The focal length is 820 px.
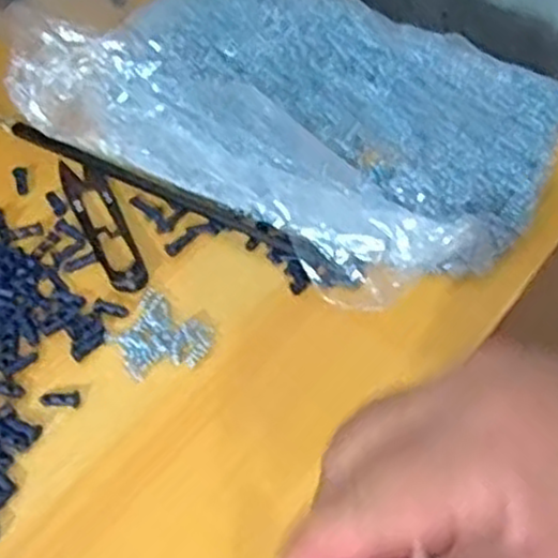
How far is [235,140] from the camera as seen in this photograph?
0.41m

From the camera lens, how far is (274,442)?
33.7 centimetres

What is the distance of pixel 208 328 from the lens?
0.37m

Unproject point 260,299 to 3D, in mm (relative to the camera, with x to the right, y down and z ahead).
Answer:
(-8, 9, 384)

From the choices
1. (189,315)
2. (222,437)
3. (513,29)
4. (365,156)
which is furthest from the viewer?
(513,29)

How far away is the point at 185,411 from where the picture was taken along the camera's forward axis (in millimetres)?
350

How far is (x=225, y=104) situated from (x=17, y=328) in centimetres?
15.1

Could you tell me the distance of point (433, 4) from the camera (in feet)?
2.82

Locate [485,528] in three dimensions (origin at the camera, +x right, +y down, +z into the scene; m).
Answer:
(0.047, 0.057, 0.185)

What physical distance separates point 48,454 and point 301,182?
6.64 inches

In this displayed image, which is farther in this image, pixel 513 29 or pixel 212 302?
pixel 513 29

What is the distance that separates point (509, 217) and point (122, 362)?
7.69 inches

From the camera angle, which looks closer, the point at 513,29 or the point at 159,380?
the point at 159,380

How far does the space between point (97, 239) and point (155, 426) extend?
107 millimetres

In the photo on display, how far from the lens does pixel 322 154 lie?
0.41m

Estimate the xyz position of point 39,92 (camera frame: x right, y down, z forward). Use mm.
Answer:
(-120, -94, 416)

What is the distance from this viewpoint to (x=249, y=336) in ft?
1.22

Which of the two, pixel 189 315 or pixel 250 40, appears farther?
pixel 250 40

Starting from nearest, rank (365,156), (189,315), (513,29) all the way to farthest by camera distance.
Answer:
(189,315)
(365,156)
(513,29)

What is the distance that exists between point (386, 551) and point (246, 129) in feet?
0.88

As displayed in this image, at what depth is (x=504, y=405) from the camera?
186mm

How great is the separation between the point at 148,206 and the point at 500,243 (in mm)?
177

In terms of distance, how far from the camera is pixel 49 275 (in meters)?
0.39
